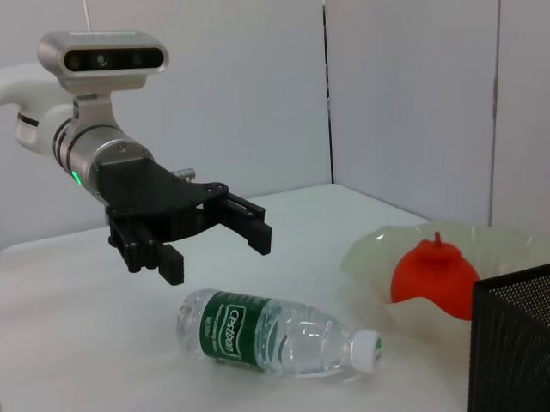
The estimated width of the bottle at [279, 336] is two inches.
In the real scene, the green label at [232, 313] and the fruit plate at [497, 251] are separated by twelve inches, point to point.
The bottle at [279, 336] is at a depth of seventeen inches.
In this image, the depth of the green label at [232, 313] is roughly seventeen inches.
